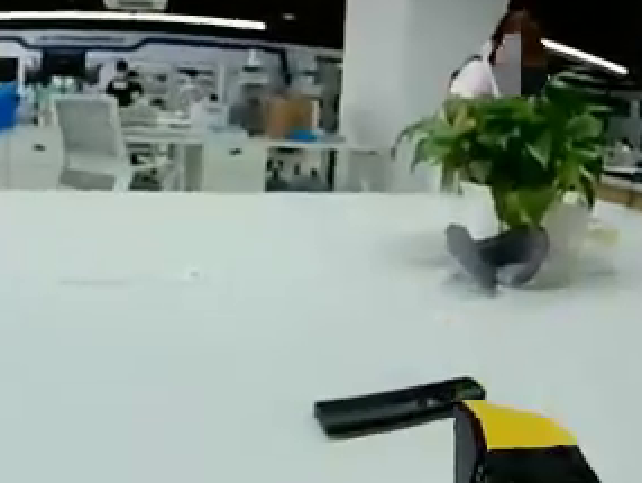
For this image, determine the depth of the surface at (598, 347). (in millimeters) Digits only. 498
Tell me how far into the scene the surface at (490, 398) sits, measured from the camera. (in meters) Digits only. 0.402
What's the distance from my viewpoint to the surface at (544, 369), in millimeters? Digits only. 452
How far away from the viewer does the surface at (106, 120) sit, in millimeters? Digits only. 1899
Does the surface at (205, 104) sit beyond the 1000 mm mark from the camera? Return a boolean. True
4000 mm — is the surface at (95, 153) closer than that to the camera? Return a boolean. True
